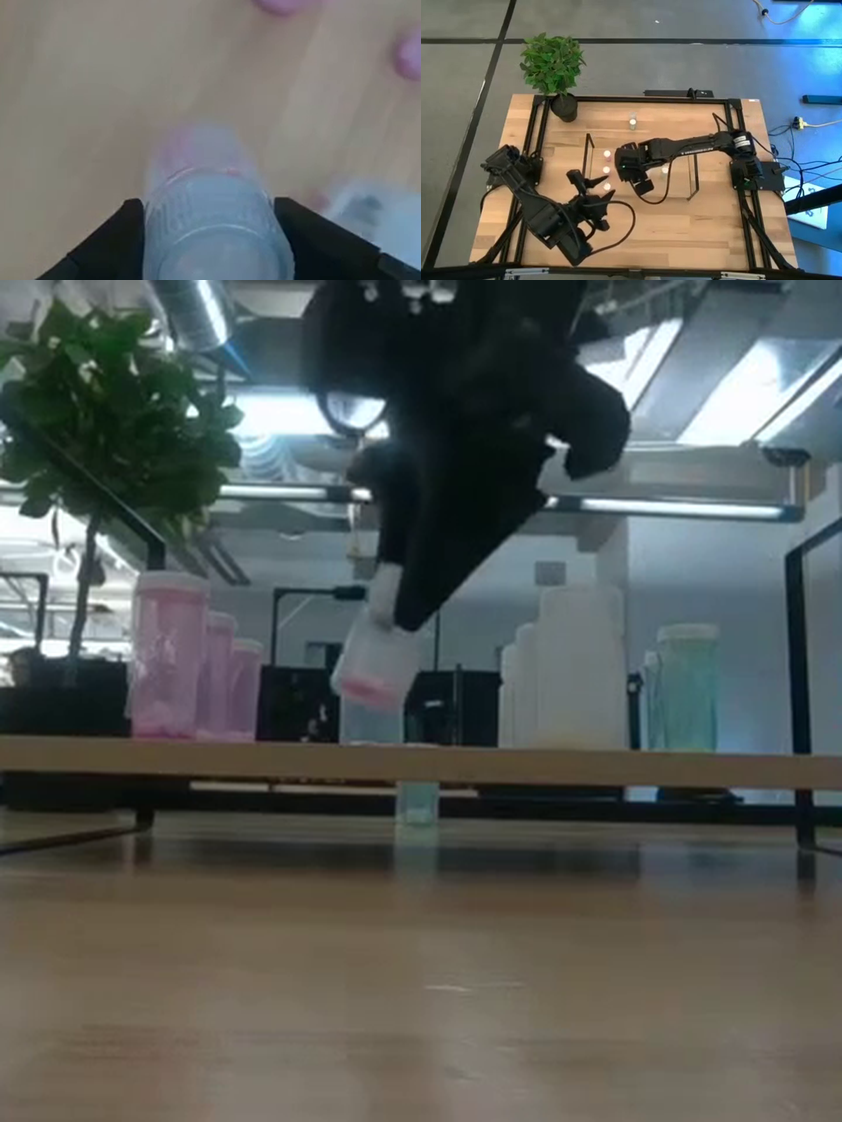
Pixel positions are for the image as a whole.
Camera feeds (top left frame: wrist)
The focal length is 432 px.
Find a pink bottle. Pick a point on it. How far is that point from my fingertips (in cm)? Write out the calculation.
Where the fingertips would meet: pixel (210, 226), depth ≈ 10.9 cm
Pink bottle: pixel (209, 231), depth ≈ 8.3 cm
Forward = object depth - fingertip depth = 8.3 - 10.9 = -2.6 cm
Right of the fingertips ≈ -0.3 cm
Down from the fingertips ≈ -0.3 cm
Distance = √(forward² + right² + down²) = √((-2.6)² + (-0.3)² + (-0.3)²) = 2.6 cm
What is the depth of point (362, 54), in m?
0.177
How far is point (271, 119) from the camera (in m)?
0.172
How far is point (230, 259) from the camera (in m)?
0.084
